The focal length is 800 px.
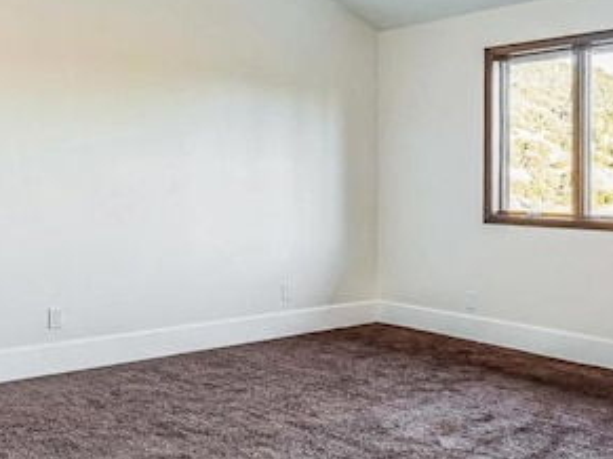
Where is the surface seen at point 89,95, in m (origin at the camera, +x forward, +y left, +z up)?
(4.84, 1.36, 0.84)

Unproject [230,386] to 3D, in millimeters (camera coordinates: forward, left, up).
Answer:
(4551, 440, -893)

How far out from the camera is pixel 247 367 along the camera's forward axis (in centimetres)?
500

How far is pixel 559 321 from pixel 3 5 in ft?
13.3

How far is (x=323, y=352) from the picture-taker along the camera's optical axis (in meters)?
5.46

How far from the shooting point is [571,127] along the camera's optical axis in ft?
17.9

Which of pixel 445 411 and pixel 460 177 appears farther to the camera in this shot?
pixel 460 177

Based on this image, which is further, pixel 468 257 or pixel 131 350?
pixel 468 257

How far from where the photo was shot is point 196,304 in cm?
546

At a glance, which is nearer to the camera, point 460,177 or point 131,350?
point 131,350

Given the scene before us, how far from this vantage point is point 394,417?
4.05m

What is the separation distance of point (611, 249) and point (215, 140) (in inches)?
105

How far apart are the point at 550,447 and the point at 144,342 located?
8.53 ft

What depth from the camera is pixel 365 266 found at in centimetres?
654

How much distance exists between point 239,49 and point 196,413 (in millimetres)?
2736

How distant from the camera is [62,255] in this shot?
476cm

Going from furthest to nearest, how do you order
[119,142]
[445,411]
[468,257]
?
[468,257] > [119,142] > [445,411]

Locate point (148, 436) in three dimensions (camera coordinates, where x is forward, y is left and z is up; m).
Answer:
(3.65, 0.73, -0.96)

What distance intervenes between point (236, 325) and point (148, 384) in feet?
3.95

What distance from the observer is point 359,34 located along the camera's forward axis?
20.9 ft

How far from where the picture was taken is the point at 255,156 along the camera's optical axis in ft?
18.9

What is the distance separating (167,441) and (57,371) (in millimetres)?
1436

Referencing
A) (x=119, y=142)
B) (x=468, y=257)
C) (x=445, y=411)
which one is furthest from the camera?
(x=468, y=257)
